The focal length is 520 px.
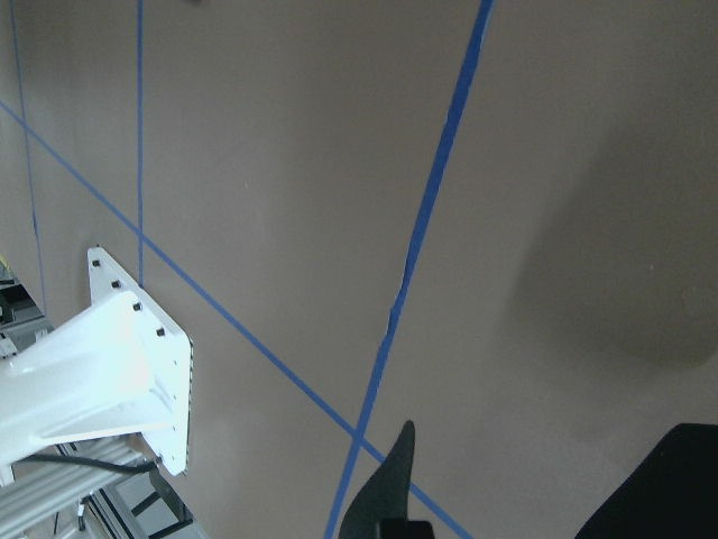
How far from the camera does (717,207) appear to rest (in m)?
0.24

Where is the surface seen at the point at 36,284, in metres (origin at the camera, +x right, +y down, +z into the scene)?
(-0.663, 0.035, 1.060)

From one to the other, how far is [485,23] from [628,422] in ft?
0.78

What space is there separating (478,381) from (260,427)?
309 mm

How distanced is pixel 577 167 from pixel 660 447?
14.3 cm

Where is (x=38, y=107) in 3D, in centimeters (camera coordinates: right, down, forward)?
(-49.4, -24.7, 79.5)

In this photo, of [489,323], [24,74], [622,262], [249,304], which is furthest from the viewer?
[24,74]

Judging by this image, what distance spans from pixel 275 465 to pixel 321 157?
359 mm

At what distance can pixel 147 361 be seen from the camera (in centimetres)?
70.2

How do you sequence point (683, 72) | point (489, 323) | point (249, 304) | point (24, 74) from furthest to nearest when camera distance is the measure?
point (24, 74) > point (249, 304) > point (489, 323) > point (683, 72)

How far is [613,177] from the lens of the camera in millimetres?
264

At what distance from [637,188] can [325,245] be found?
0.779 feet

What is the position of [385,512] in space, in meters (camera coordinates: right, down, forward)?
(0.008, 0.074, 0.156)

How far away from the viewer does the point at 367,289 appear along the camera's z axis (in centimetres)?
40.6

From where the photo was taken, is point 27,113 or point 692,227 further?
point 27,113

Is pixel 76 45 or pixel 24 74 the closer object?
pixel 76 45

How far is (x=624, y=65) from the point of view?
9.72 inches

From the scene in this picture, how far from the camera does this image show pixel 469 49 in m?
0.30

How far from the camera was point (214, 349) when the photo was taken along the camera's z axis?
1.981ft

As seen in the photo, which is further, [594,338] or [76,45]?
[76,45]

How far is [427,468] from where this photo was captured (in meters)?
0.41

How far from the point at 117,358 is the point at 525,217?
23.18 inches

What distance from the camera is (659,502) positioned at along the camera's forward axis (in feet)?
0.65
